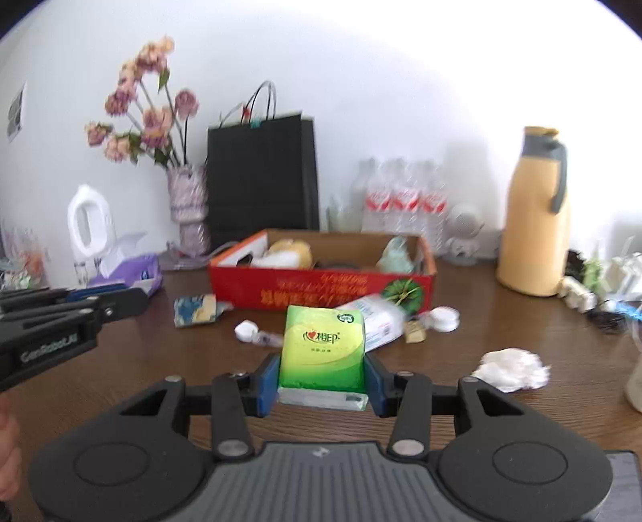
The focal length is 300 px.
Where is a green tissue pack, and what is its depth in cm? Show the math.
Position in the image: (323, 349)
Edges: (321, 407), (329, 308)
Size in pixels = √((329 − 321)² + (407 − 308)²) = 99 px
Real size ≈ 5.1 cm
Distance from the camera = focal length × real size ÷ size in pixels = 300 × 5.1 ÷ 99 = 15.5 cm
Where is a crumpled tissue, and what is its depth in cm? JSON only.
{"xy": [512, 370], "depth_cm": 24.5}
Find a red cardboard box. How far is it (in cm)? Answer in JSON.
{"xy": [305, 284], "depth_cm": 40.2}
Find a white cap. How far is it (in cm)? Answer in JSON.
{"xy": [443, 317], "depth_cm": 36.9}
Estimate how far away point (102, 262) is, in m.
0.403
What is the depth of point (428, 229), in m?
0.632
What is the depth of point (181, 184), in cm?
65.3
